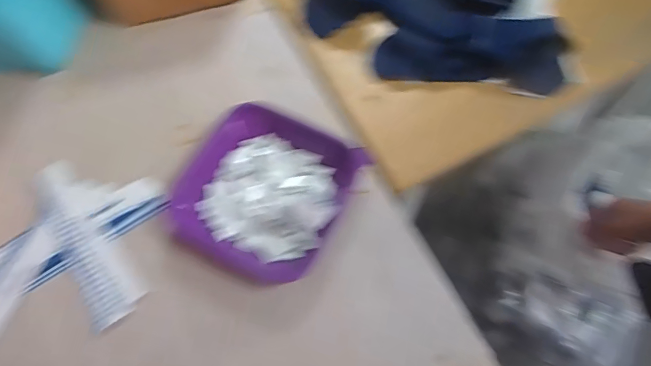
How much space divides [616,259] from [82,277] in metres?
0.649

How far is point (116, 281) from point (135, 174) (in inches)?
5.22

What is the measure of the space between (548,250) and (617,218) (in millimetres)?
135

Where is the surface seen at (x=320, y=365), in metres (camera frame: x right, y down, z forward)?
(-0.005, 0.192, 0.452)

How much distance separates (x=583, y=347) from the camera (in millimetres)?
710

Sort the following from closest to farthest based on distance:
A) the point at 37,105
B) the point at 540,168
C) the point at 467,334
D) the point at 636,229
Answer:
1. the point at 467,334
2. the point at 636,229
3. the point at 37,105
4. the point at 540,168

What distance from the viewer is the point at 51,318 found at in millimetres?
472

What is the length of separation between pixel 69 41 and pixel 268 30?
0.280m

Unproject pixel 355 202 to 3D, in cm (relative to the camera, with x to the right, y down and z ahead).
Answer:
(3.7, 2.3, 50.9)

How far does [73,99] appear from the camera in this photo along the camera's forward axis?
23.11 inches

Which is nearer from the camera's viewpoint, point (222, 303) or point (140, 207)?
point (222, 303)

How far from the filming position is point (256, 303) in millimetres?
463

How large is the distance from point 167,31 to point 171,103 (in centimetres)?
13.7

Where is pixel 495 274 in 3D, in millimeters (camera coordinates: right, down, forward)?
(303, 163, 748)

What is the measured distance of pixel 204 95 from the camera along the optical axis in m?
0.582

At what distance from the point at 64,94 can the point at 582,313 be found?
893 mm

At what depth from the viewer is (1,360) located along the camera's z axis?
0.457 meters

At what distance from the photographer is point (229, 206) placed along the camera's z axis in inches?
19.60

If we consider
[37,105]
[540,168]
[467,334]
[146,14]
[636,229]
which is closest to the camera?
[467,334]

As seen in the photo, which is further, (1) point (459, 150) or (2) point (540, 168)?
(2) point (540, 168)

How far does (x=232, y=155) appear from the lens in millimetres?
527

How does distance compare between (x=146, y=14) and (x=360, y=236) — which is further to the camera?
(x=146, y=14)

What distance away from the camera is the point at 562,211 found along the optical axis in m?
0.645
